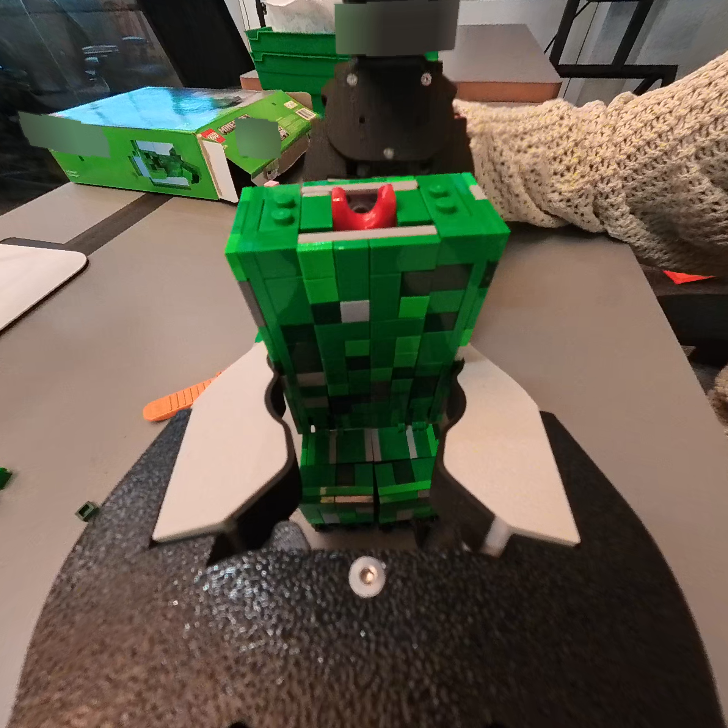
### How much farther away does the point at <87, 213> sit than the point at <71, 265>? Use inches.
Looks like 3.2 inches.

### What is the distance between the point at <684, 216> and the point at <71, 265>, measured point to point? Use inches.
~23.3 inches

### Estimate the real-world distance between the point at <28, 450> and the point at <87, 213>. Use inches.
It comes to 14.0 inches.

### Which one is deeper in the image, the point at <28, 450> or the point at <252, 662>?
That's the point at <28, 450>.

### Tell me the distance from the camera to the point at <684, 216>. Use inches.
Maybe 10.8 inches.

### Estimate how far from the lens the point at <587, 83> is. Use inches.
Close to 103.7 inches.

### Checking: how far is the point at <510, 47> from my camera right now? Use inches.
That's 37.5 inches.

